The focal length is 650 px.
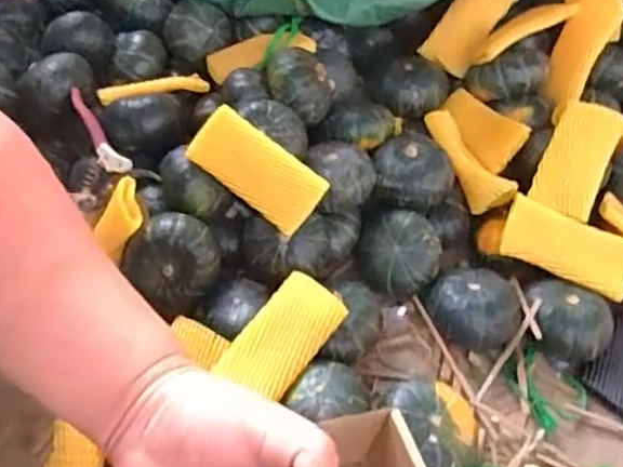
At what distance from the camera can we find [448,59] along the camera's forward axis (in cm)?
92.3

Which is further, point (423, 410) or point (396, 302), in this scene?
point (396, 302)

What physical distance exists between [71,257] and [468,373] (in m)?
0.523

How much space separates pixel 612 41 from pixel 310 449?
826 millimetres

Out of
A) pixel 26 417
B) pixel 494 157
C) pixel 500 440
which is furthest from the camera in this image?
pixel 494 157

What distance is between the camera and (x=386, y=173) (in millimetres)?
779

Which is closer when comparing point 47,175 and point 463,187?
point 47,175

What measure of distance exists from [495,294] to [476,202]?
0.128m

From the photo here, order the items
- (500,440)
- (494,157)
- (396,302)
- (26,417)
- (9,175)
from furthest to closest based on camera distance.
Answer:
(494,157) > (396,302) > (500,440) > (26,417) > (9,175)

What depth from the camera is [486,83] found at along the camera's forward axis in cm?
89.2

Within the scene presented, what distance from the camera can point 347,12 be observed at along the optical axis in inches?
34.99

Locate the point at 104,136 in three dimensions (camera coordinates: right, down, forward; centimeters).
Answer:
(-24.2, -11.3, 73.7)

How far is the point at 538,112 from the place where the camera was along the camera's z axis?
2.814 ft

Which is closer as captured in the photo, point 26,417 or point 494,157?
point 26,417

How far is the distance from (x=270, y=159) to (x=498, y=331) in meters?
0.300

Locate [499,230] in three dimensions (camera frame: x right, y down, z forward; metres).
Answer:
(0.216, -0.005, 0.781)

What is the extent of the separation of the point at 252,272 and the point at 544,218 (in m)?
0.336

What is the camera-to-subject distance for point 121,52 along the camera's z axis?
2.741 feet

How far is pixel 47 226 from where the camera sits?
0.310 metres

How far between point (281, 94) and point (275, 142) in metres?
0.090

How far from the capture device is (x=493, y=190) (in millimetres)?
793

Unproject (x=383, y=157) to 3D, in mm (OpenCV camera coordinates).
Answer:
(86, -94, 794)

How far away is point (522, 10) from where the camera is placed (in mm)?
929
